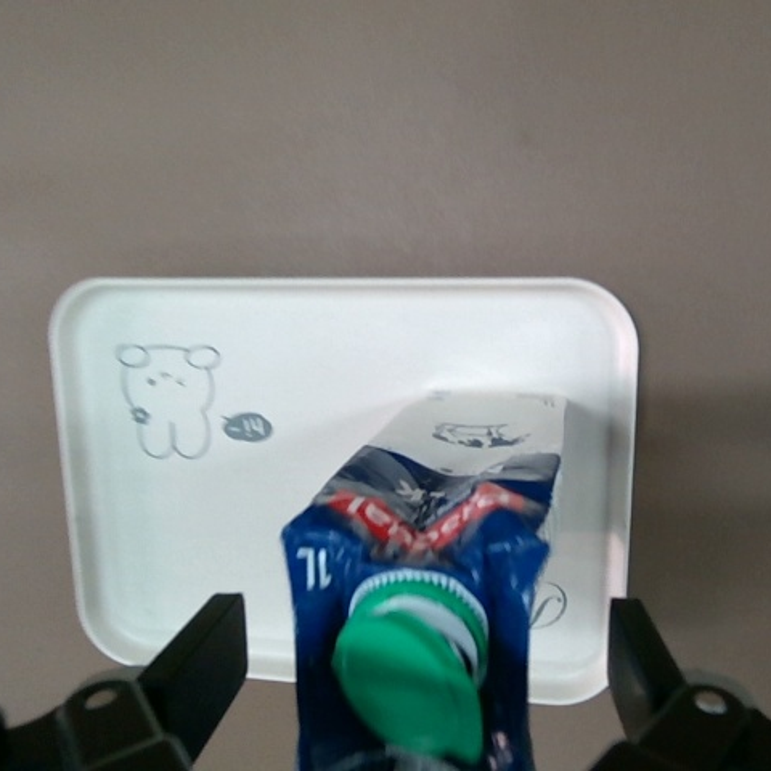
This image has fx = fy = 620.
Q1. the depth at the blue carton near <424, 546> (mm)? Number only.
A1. 129

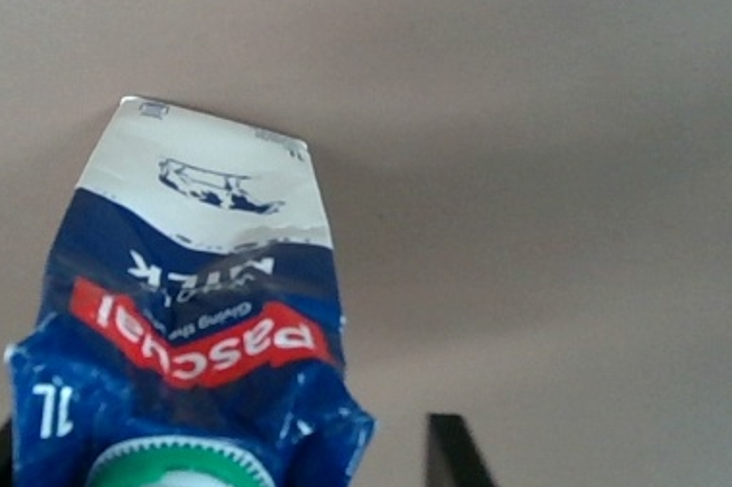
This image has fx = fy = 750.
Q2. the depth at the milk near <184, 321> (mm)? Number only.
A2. 158

